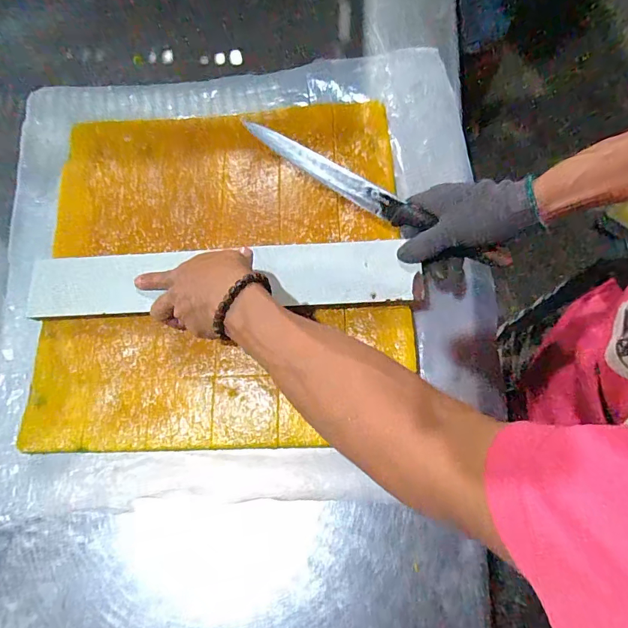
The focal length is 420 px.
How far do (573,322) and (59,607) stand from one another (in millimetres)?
647

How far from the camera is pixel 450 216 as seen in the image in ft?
1.455

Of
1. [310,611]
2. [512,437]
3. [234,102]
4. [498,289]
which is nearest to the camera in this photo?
[512,437]

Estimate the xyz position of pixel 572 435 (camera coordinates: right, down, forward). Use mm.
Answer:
(119, 56, 198)

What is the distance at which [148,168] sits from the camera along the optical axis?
550 millimetres

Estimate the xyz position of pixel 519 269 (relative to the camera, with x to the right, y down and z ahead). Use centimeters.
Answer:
(24.8, -5.4, 51.3)

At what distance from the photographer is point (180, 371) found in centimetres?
46.6

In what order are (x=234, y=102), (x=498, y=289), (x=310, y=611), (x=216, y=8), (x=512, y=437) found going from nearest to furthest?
(x=512, y=437) → (x=310, y=611) → (x=498, y=289) → (x=234, y=102) → (x=216, y=8)

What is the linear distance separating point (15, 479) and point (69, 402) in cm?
10.2

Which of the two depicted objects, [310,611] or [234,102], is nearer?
[310,611]

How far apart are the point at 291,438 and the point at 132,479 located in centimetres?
18.6

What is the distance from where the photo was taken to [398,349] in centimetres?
45.6

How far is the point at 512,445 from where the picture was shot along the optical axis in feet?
0.688

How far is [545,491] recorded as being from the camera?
18.1 cm

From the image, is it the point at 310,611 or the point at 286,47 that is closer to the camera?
the point at 310,611

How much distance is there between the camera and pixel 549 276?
504 mm

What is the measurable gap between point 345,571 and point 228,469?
15.9cm

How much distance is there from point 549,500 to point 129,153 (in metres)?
0.589

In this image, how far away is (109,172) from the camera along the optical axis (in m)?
0.543

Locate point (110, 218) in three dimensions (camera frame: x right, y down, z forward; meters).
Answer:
(-0.262, -0.123, 0.525)

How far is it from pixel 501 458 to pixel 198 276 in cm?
29.7

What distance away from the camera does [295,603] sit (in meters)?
0.436

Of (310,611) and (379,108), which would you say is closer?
(310,611)
